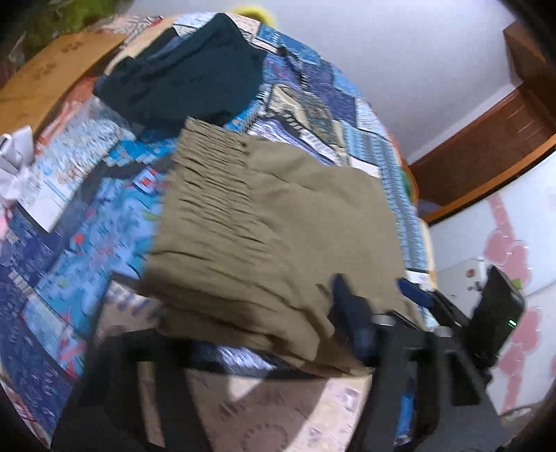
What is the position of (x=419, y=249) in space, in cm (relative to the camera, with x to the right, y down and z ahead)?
(29.5, 5.4, 37.7)

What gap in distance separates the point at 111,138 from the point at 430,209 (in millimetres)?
2004

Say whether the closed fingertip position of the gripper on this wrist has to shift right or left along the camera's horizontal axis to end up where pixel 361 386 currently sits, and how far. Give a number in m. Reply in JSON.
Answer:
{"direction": "right", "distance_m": 0.061}

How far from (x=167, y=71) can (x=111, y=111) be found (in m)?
0.110

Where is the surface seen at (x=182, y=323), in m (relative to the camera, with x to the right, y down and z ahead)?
(-0.040, 0.041, 0.075)

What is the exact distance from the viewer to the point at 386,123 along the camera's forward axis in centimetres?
169.0

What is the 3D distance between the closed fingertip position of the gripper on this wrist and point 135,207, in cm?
12.2

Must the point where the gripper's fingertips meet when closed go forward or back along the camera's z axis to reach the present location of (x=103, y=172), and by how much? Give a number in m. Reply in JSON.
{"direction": "forward", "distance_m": 0.065}

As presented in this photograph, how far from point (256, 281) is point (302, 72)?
651 millimetres

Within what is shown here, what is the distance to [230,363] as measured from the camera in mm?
94

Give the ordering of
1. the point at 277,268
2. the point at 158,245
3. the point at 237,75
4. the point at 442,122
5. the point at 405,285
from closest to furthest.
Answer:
the point at 158,245, the point at 277,268, the point at 405,285, the point at 237,75, the point at 442,122

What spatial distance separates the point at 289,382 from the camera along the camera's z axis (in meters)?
0.099

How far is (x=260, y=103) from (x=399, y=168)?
0.426 metres

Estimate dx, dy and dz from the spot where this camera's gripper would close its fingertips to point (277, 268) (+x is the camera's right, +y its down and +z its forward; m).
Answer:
(0.000, -0.012, -0.020)

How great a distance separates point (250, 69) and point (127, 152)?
0.299 metres

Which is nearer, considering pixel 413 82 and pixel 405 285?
pixel 405 285

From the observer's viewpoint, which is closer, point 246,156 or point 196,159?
point 196,159

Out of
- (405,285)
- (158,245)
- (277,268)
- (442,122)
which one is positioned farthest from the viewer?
(442,122)

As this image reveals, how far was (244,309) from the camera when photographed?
0.285 feet

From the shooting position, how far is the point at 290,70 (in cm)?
51.1

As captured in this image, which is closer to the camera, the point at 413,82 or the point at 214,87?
the point at 214,87

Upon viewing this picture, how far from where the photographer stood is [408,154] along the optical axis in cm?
205.8

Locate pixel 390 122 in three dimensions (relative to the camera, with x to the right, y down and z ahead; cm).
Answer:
(105.9, -96.6, 166.3)

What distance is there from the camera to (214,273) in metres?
0.087

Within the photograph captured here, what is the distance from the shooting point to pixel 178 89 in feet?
0.855

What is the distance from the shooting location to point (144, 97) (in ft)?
0.750

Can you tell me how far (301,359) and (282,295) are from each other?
39 mm
